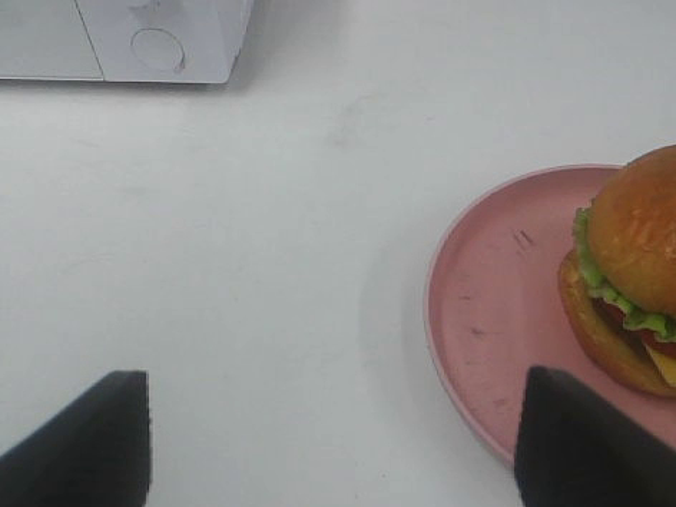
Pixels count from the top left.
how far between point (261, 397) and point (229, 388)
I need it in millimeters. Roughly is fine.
18 mm.
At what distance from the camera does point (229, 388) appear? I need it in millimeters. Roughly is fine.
376 mm.
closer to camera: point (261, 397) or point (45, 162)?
Point (261, 397).
